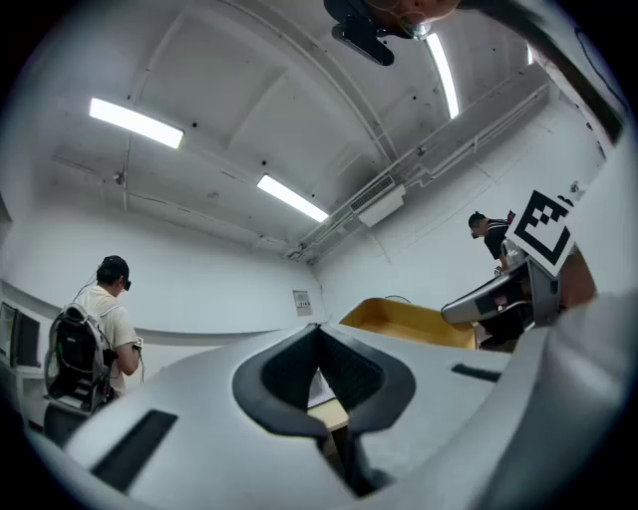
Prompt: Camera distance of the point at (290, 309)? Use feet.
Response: ~9.4 feet

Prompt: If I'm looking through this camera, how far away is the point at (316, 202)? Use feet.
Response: ~9.5 feet

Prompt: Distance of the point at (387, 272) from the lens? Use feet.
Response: ~9.5 feet

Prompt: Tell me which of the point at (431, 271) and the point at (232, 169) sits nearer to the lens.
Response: The point at (232, 169)

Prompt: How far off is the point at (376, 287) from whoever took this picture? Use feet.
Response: ~9.7 feet

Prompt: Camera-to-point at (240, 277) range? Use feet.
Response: ~7.9 feet

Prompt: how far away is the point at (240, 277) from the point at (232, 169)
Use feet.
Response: ~5.6 feet

